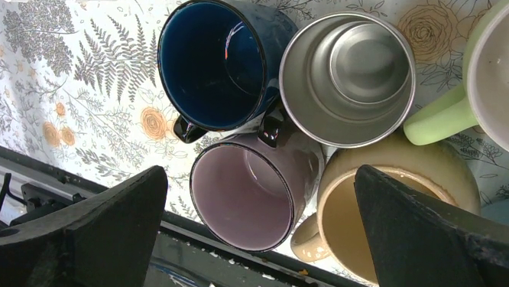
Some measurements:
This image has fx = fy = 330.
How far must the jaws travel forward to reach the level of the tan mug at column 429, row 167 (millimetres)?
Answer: 20 millimetres
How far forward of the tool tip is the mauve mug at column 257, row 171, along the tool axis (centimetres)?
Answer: 9.1 centimetres
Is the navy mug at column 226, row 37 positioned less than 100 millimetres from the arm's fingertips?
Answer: no
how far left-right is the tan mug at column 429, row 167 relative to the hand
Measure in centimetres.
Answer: 9.3 centimetres right
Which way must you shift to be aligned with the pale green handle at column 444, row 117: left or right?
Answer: right
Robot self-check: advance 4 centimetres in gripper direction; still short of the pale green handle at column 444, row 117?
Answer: no
